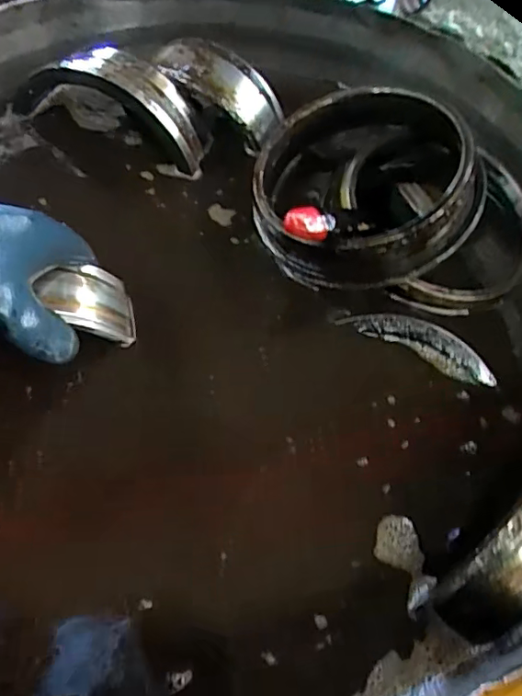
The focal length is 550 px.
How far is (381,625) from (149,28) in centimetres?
52.3

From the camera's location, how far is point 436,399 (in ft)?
1.26

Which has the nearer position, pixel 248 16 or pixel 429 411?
pixel 429 411

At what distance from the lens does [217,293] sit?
43.7cm

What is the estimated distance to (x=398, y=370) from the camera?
0.39 m

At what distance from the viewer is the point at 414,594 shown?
319 millimetres

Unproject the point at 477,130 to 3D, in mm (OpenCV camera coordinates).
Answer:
(186, -188, 477)

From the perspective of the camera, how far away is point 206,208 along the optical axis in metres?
0.45

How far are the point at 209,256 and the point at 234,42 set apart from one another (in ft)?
0.73

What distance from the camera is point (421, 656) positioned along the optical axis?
30.4cm

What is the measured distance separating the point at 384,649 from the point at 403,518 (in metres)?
0.07

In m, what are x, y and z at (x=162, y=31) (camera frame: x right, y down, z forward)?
(-0.092, -0.296, 0.514)

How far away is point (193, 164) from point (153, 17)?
0.15 meters

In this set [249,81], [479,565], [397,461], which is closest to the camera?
[479,565]

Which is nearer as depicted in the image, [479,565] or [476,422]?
[479,565]

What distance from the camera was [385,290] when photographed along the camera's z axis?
40.9cm

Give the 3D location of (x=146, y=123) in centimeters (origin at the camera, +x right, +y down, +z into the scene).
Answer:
(-9.6, -18.8, 46.2)

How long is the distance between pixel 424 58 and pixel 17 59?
1.149 feet

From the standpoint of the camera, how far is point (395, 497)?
0.35 meters

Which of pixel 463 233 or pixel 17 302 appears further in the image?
pixel 463 233

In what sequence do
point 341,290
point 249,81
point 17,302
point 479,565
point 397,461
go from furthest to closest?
1. point 249,81
2. point 341,290
3. point 397,461
4. point 17,302
5. point 479,565

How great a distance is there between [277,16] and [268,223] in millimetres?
211

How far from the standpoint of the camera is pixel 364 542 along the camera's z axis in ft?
1.10
